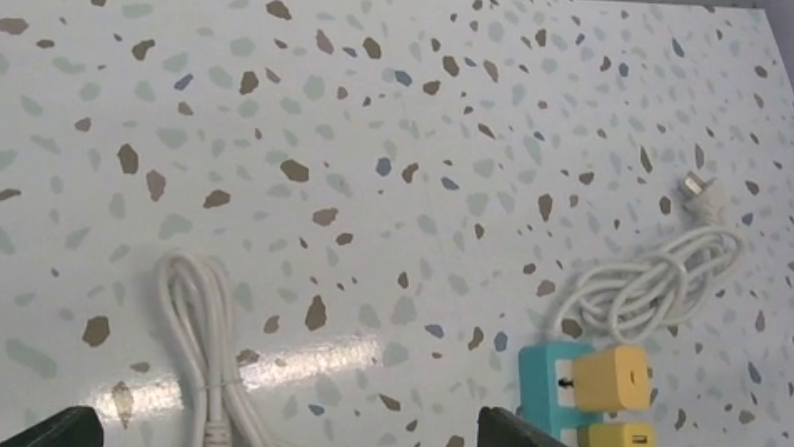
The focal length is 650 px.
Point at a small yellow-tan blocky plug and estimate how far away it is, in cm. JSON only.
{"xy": [609, 377], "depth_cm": 43.8}
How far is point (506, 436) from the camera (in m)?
0.126
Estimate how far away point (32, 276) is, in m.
0.376
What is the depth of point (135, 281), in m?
0.397
